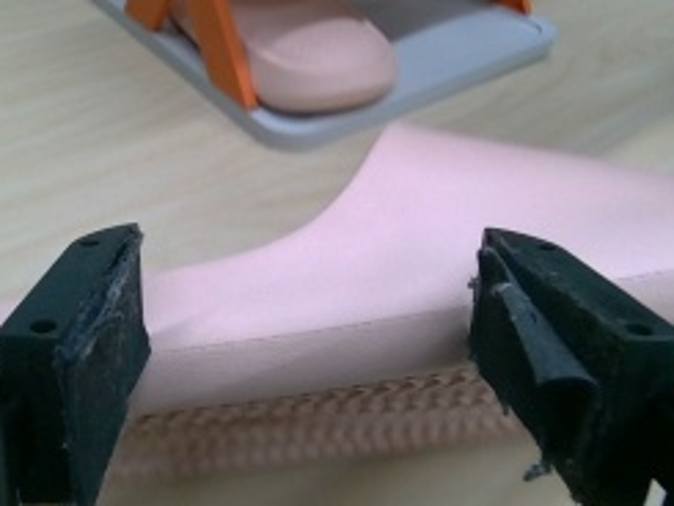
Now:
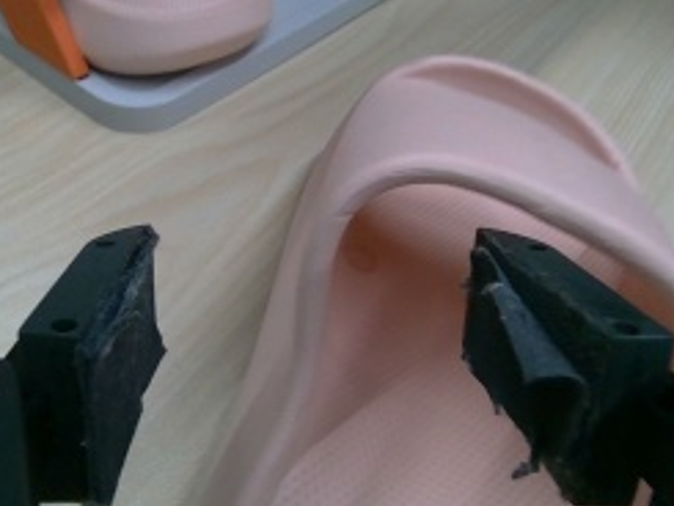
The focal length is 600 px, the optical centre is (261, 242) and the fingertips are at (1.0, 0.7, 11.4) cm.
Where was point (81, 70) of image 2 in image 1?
[252, 104]
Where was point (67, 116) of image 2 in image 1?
[238, 136]
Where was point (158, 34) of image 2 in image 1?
[309, 84]
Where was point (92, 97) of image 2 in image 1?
[257, 124]
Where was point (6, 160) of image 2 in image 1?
[193, 159]
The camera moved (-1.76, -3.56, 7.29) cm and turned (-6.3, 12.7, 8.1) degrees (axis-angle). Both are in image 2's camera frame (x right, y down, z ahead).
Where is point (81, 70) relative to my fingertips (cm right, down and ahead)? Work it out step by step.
Match in image 1: (252, 104)
Lens distortion: small
Without the rotation = (252, 104) rotated by (6.3, -12.7, -8.1) degrees = (88, 39)
Parallax in y = 39 - 70 = -31 px
Pixels from centre = 39 - 242 = -203 px
Depth = (focal length * move down - pixels from centre * move ahead) / parallax = (600 * (-3.56) - (-203) * 7.29) / (-31) = (-2136 - (-1479.87)) / (-31) = -656.13 / (-31) = 21.2 cm
Right of the camera = (x - centre x) * depth / focal length = (81 - 261) * 21.2 / 600 = -6.4 cm
Down from the camera = (y - centre y) * depth / focal length = (70 - 242) * 21.2 / 600 = -6.1 cm
From the fingertips = (right, down, depth) - fingertips = (-6.4, -6.1, 21.2) - (1.0, 0.7, 11.4) = (-7.4, -6.8, 9.8) cm
Between the fingers? no
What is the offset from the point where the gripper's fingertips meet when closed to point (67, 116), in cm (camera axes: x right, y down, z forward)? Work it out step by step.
Match in image 1: (238, 136)
Lens distortion: small
Without the rotation = (238, 136) rotated by (6.3, -12.7, -8.1) degrees = (78, 75)
Parallax in y = 75 - 116 = -41 px
Pixels from centre = 75 - 242 = -167 px
Depth = (focal length * move down - pixels from centre * move ahead) / parallax = (600 * (-3.56) - (-167) * 7.29) / (-41) = (-2136 - (-1217.43)) / (-41) = -918.57 / (-41) = 22.4 cm
Right of the camera = (x - centre x) * depth / focal length = (67 - 261) * 22.4 / 600 = -7.2 cm
Down from the camera = (y - centre y) * depth / focal length = (116 - 242) * 22.4 / 600 = -4.7 cm
From the fingertips = (right, down, depth) - fingertips = (-7.2, -4.7, 22.4) - (1.0, 0.7, 11.4) = (-8.2, -5.4, 11.0) cm
Between the fingers? no
